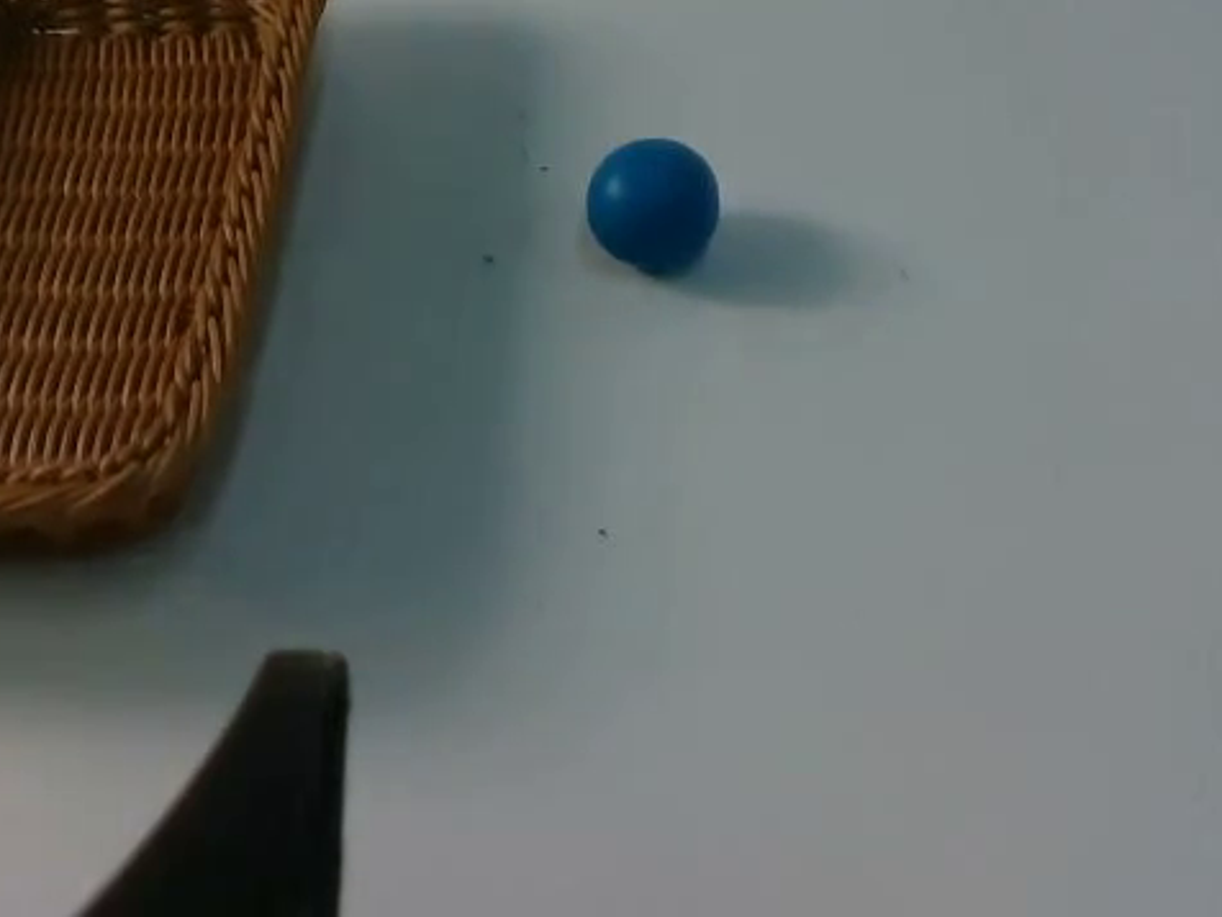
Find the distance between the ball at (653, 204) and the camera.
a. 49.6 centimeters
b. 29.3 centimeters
a

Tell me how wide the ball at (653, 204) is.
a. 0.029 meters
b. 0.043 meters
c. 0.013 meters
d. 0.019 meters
b

